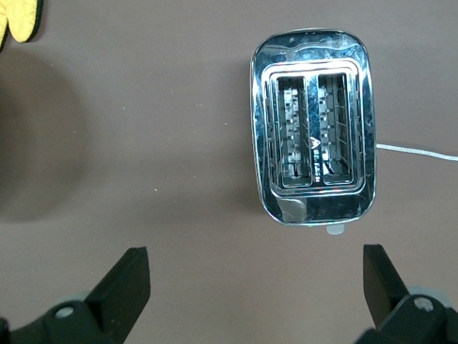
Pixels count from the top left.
the toaster at column 314, row 127 left-right offset relative to the gripper (centimeters; use signs: + is left):
-6
the toaster at column 314, row 127 forward offset from the jaw tips along the gripper's axis (centimeters):
30
